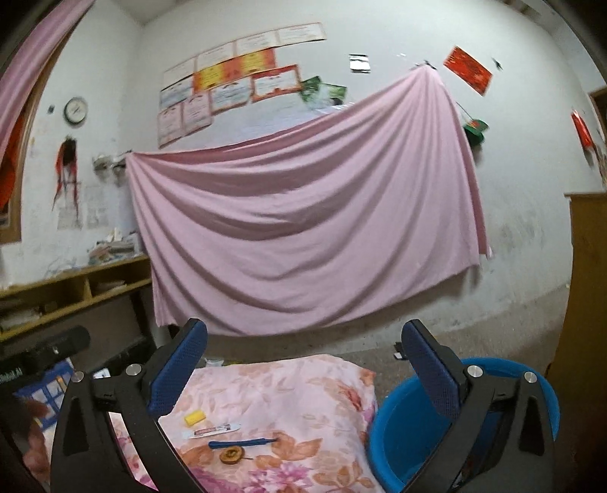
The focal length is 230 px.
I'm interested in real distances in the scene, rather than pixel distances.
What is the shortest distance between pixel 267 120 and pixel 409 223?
33.89 inches

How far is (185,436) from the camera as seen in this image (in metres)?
0.187

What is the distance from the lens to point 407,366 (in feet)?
3.003

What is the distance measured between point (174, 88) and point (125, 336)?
164.7 cm

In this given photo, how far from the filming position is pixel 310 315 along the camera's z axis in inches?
40.56

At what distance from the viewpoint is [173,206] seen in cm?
108.7

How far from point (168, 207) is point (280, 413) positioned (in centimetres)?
117.1

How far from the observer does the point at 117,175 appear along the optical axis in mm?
1181

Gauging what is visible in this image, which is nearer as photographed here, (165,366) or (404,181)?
(165,366)

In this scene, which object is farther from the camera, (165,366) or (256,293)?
(256,293)

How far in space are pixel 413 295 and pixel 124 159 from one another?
1858mm

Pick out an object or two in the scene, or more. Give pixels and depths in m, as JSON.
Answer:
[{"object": "blue plastic tub", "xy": [398, 417], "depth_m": 0.250}]

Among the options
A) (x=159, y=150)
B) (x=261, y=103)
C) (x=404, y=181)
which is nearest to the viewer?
(x=404, y=181)

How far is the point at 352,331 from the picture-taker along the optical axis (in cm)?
112.8

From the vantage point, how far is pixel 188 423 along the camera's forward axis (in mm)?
215

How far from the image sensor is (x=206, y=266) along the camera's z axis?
105.7cm

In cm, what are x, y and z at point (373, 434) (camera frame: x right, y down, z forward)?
(8.8, 22.1, 20.9)

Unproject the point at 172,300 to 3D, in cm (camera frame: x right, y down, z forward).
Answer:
(-68.4, 25.7, 108.7)
